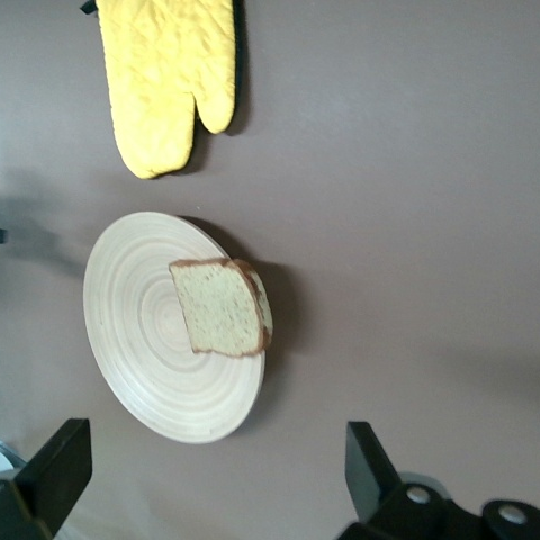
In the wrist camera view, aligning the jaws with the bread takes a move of 0.7 inches to the left and 0.1 inches up.
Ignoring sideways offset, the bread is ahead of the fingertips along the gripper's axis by 11.6 inches.
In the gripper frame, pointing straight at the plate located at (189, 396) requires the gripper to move down.
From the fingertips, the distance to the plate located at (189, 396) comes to 16.5 inches.
